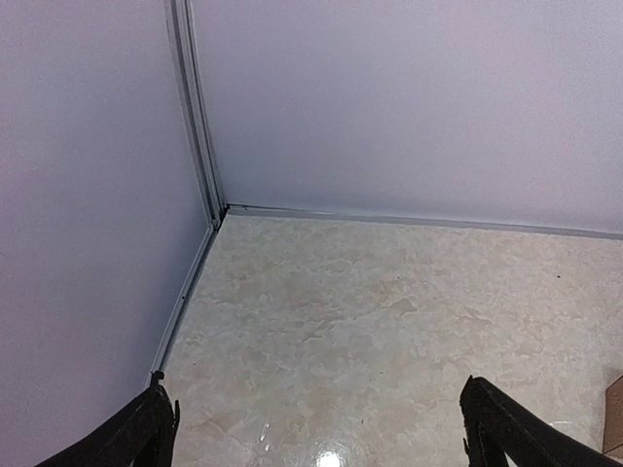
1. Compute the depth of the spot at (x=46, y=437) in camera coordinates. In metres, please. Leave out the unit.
0.219
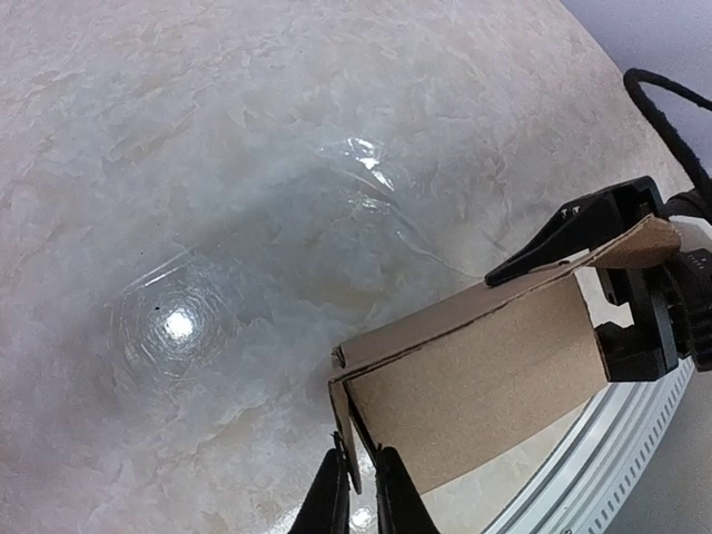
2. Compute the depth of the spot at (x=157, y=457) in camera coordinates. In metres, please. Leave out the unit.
0.200
